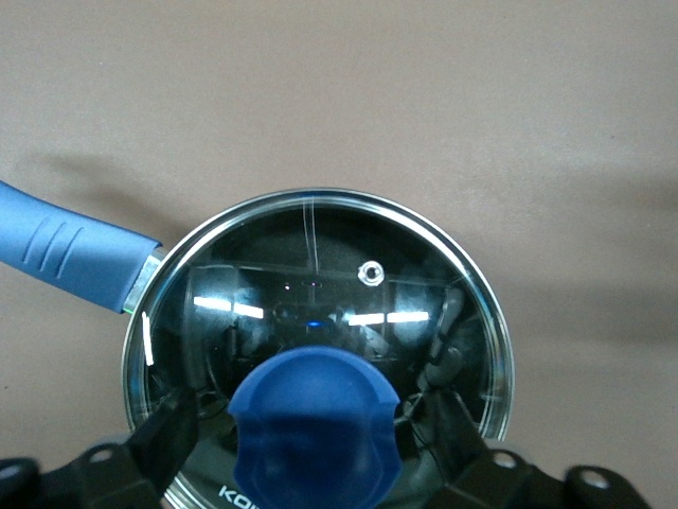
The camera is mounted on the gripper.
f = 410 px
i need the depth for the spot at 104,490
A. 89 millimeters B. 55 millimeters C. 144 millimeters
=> A.
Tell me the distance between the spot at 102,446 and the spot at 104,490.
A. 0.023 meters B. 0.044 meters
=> A.
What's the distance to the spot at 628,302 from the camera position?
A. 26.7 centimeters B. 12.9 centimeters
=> A.
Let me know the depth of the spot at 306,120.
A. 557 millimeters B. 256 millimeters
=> B.
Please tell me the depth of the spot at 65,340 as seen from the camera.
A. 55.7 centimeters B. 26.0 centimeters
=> B.
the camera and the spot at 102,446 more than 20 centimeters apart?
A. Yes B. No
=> B.
